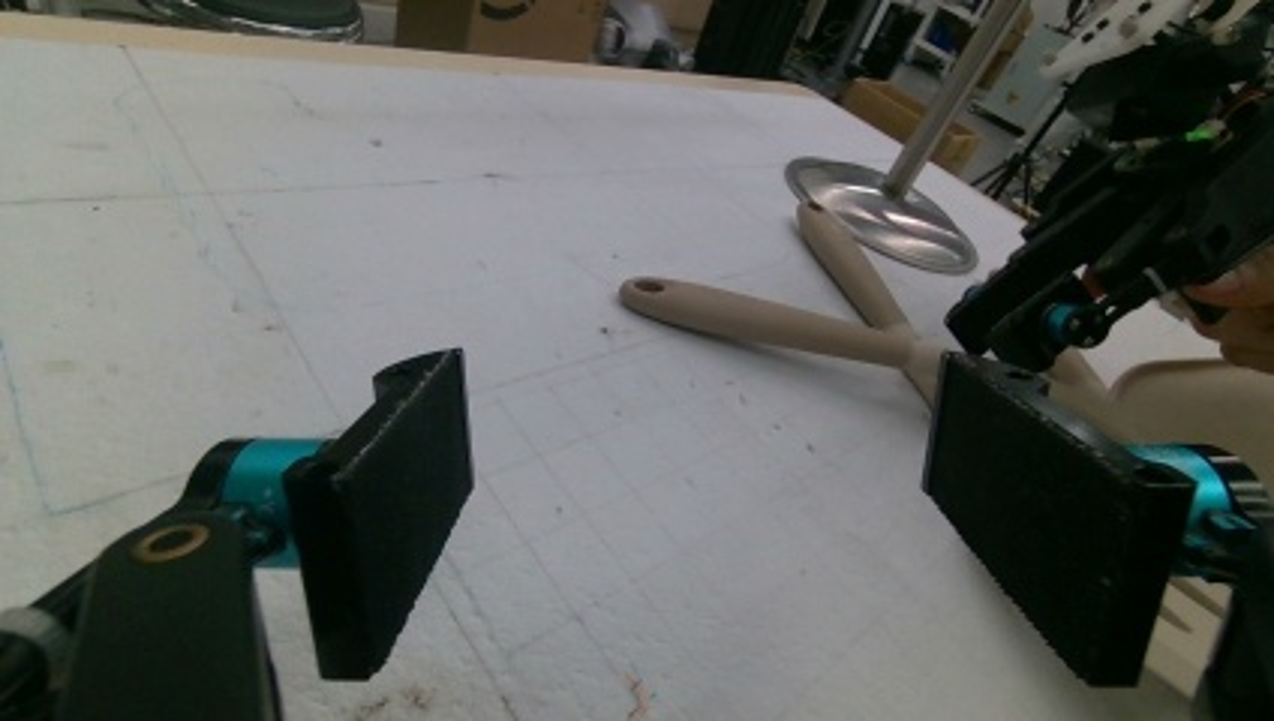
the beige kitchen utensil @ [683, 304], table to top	0.8 inches
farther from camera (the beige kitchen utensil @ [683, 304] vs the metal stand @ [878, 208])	The metal stand
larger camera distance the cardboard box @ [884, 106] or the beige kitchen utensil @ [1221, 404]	The cardboard box
